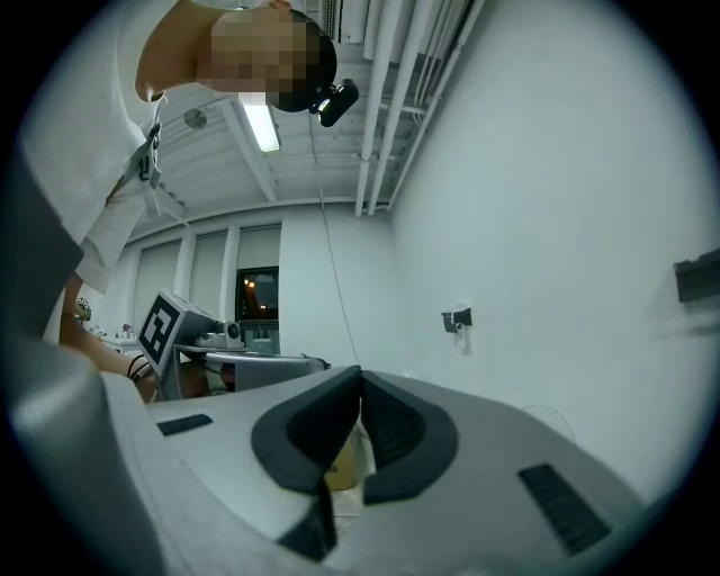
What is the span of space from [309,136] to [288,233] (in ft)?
3.882

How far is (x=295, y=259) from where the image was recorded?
2.017 meters

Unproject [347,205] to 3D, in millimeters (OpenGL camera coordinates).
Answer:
(-206, 1105, -2242)

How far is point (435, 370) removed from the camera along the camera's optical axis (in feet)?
4.204

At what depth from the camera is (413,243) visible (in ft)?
5.317

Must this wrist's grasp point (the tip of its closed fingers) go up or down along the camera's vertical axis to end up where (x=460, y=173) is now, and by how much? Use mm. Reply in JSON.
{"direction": "up", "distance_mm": 735}

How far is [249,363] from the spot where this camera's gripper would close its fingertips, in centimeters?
8.7

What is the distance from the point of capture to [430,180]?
3.922 ft

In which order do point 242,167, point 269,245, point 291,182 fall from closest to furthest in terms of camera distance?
1. point 242,167
2. point 291,182
3. point 269,245

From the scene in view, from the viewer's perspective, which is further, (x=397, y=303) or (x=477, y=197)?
(x=397, y=303)

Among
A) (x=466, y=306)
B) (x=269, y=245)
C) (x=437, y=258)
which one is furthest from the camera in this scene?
(x=269, y=245)

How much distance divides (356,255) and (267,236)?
132.9 centimetres

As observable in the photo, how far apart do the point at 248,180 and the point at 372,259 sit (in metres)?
1.875

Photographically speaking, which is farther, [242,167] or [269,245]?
[269,245]

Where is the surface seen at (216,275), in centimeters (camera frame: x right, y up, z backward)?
(-202.8, 13.2, -195.2)

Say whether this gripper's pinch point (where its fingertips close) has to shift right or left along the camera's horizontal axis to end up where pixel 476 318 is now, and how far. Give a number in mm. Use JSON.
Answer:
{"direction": "right", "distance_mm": 661}

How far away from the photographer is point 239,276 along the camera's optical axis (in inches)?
81.85

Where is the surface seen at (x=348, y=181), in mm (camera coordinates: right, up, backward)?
(-176, 1328, -1999)

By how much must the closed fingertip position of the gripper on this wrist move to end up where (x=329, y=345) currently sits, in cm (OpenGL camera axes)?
(-36.0, -63.6, -171.9)

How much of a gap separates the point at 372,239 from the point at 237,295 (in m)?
1.984

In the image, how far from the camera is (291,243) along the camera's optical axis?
2058mm

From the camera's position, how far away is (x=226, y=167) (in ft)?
4.619

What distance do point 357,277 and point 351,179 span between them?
4.125 ft

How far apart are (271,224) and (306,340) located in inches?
66.67

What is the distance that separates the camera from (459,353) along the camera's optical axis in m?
0.994

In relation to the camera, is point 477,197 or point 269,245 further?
point 269,245

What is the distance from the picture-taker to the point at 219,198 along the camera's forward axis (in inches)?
71.77
